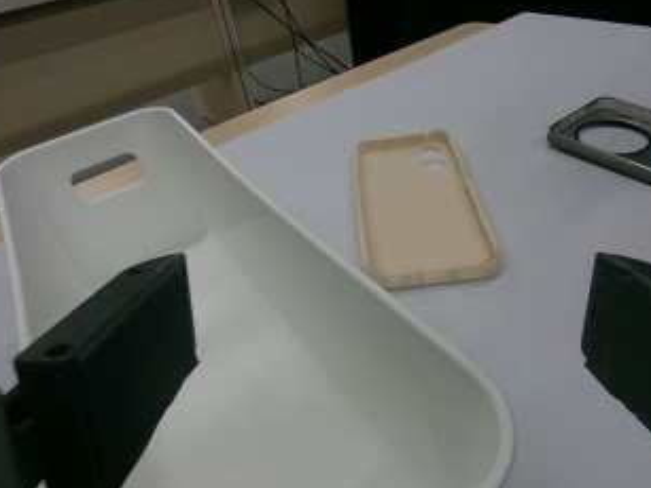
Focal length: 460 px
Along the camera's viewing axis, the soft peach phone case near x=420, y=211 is 0.323 m out.
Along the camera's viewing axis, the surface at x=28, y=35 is 1.349 m out.
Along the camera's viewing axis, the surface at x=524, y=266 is 0.267 m out.
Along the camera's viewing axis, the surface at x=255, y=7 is 1.622 m out.
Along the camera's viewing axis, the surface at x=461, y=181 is 0.344 m out.
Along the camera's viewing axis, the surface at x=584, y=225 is 0.285 m out.
